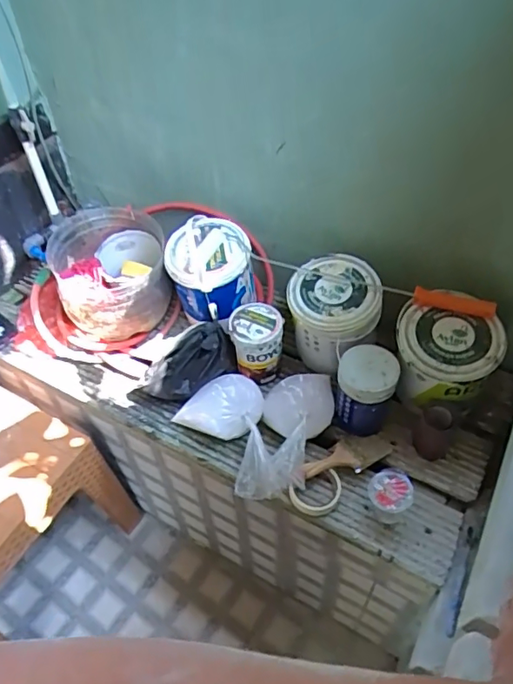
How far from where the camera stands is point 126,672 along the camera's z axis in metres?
0.228

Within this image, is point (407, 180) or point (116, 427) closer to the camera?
point (116, 427)

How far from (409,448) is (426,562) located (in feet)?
0.734

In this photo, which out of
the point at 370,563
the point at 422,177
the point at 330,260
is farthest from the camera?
the point at 422,177

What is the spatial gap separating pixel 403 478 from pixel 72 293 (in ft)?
2.431

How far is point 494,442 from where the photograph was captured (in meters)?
1.048

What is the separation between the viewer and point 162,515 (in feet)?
4.878

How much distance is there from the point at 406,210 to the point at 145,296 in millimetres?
679

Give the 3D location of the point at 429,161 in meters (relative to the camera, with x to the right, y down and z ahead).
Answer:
(0.410, -0.428, 1.257)

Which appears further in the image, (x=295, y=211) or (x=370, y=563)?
(x=295, y=211)

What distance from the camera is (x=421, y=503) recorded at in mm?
990

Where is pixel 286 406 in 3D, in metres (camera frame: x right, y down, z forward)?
(0.058, 0.125, 1.020)

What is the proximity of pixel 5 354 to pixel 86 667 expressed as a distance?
1.086 m

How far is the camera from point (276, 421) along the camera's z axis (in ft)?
3.394

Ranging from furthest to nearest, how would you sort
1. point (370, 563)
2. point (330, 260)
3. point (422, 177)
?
point (422, 177)
point (330, 260)
point (370, 563)

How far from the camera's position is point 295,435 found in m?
0.972

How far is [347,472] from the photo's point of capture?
100.3 centimetres

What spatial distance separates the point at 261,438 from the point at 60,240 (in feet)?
1.946

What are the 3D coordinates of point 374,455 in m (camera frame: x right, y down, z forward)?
(0.226, 0.218, 1.015)

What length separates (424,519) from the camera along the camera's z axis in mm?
963

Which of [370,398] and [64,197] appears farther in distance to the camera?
[64,197]

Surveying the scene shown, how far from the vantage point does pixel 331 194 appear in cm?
132.2

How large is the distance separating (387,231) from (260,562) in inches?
34.59
